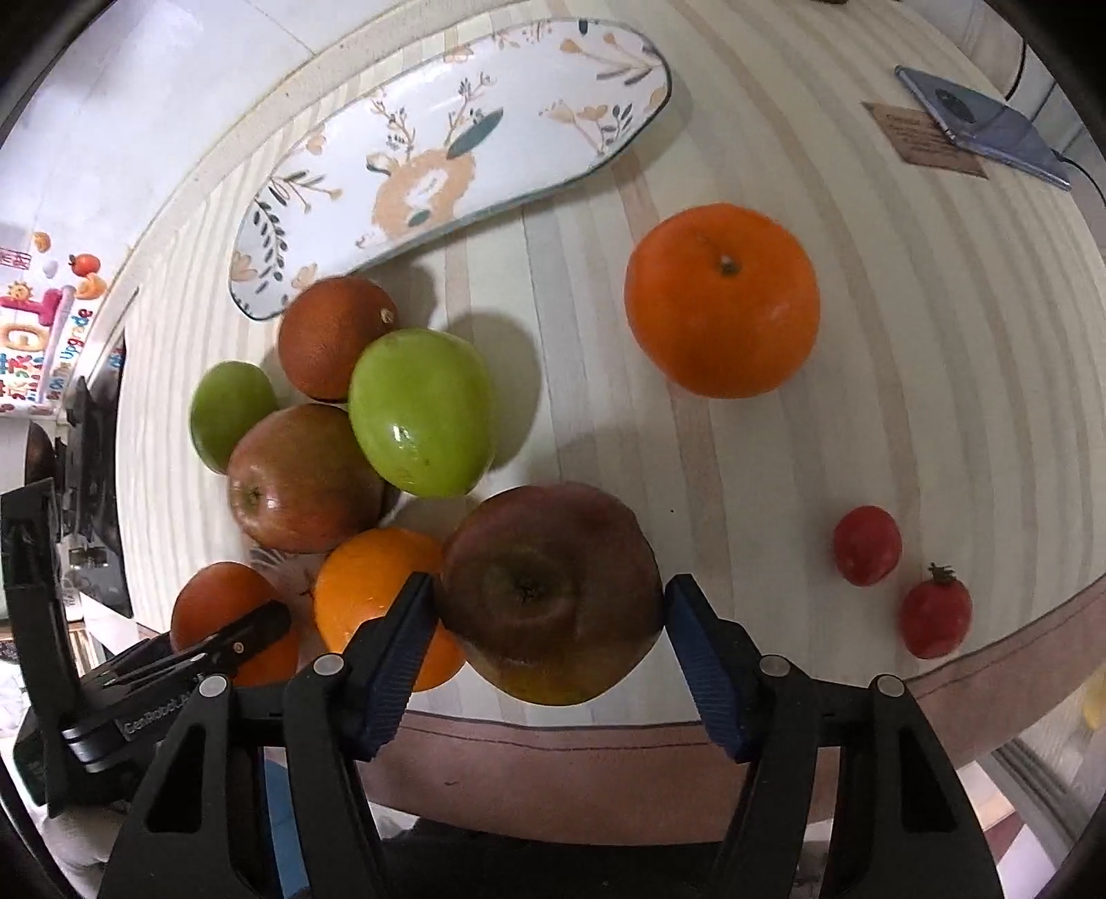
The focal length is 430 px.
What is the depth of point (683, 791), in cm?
13.6
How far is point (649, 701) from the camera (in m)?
0.14
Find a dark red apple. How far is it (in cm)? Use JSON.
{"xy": [550, 595], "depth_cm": 9.2}
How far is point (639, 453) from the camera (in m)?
0.15
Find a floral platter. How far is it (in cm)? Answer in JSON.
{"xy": [450, 160], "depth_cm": 17.1}
